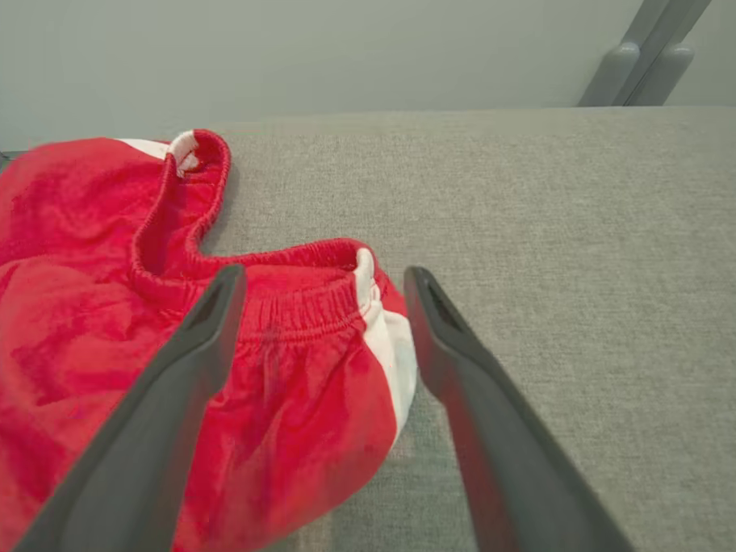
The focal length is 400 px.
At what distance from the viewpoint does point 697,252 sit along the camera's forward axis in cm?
19.6

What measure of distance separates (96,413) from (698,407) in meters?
0.214

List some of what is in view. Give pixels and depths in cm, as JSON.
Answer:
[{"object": "garment", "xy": [62, 302], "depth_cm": 13.9}]

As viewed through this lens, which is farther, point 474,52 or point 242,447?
point 474,52

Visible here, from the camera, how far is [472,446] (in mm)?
72

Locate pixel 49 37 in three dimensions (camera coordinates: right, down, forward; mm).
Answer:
(-406, -307, 428)

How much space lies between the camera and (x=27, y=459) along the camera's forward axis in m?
0.117

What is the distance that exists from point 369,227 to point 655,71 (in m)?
0.519

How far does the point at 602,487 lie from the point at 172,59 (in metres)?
0.582

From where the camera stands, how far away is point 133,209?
0.187m

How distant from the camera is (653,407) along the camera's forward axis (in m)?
0.160

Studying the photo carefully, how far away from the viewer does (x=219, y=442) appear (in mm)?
118

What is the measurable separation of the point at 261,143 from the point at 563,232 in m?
0.174

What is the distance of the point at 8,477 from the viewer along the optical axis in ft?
0.371

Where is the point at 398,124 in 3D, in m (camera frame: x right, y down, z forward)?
(0.018, -0.094, 0.244)

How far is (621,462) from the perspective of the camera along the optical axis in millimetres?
151

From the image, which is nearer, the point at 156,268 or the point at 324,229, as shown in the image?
the point at 156,268

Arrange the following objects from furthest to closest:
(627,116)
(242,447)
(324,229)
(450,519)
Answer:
(627,116), (324,229), (450,519), (242,447)
